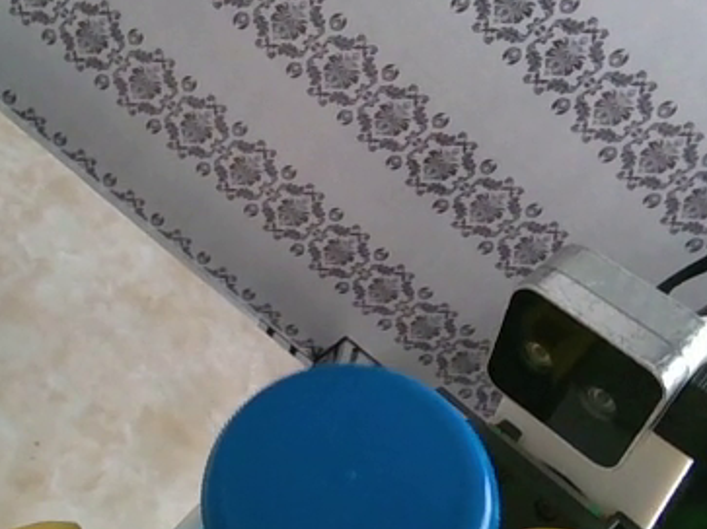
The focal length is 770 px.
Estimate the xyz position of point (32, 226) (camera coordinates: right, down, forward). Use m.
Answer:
(-0.249, -0.030, 0.577)

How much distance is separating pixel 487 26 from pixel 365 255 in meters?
0.237

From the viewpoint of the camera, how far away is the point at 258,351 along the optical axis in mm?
685

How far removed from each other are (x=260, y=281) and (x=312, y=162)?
0.471ft

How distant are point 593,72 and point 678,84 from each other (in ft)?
0.217

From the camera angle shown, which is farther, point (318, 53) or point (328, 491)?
point (318, 53)

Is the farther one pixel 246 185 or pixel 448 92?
pixel 246 185

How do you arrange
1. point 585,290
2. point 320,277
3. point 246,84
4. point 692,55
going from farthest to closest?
1. point 320,277
2. point 246,84
3. point 692,55
4. point 585,290

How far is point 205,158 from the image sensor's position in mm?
707

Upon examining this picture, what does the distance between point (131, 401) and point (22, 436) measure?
9.2 centimetres

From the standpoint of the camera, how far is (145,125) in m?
0.697

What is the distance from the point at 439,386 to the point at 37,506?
45.8 centimetres

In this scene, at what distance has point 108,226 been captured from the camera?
0.639 m

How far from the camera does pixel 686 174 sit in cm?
65.9

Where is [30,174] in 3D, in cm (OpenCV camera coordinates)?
(-26.5, -7.4, 61.0)

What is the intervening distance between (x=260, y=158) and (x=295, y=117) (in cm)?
5.3

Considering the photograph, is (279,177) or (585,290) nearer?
(585,290)

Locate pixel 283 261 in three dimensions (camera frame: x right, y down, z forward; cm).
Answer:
(-7.0, -0.3, 75.4)

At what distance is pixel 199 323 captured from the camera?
648 mm

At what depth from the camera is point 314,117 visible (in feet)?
2.208

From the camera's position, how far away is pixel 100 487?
484mm

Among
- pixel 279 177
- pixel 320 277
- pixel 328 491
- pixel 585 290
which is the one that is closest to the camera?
pixel 328 491

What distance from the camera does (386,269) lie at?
74.4 cm
